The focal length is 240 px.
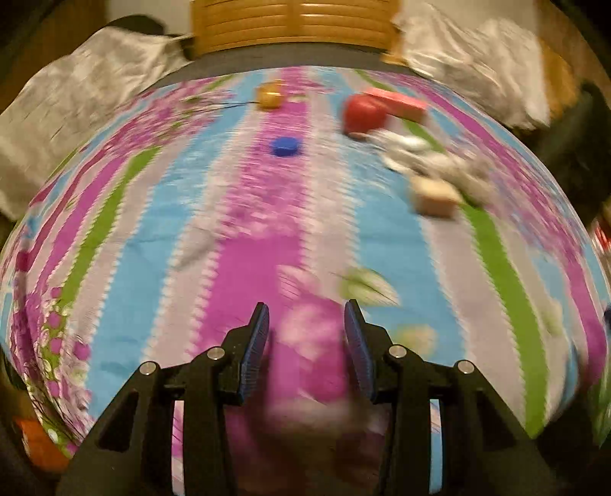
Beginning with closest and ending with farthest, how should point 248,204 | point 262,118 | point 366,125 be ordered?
point 248,204 < point 366,125 < point 262,118

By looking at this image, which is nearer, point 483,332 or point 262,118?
point 483,332

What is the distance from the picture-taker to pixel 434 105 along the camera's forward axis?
0.47m

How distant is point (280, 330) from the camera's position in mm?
149

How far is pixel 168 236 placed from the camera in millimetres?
195

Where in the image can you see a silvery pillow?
(84,99)

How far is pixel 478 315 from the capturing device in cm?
15.1

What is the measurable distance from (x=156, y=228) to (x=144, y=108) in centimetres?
61.1

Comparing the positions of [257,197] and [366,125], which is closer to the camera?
[257,197]

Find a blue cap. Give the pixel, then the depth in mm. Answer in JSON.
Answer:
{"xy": [285, 146], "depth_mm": 266}

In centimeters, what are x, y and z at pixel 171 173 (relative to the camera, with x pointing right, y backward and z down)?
(-17.8, -25.7, -10.3)

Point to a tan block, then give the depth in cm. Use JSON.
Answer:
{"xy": [435, 196], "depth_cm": 20.1}

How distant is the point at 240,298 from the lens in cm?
16.3

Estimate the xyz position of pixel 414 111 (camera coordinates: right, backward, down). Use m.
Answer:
(0.211, -0.367, -0.278)

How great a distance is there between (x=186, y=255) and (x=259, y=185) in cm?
10.3

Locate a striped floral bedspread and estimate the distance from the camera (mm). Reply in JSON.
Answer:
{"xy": [191, 213], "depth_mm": 211}

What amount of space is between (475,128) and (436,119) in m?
0.12

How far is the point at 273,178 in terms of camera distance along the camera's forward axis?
0.24m

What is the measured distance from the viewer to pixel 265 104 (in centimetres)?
37.3

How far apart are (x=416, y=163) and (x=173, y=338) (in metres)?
0.30

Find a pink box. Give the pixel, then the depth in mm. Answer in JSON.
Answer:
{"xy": [397, 101], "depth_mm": 369}

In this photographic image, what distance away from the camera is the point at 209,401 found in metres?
0.05

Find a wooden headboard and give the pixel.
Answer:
(294, 23)
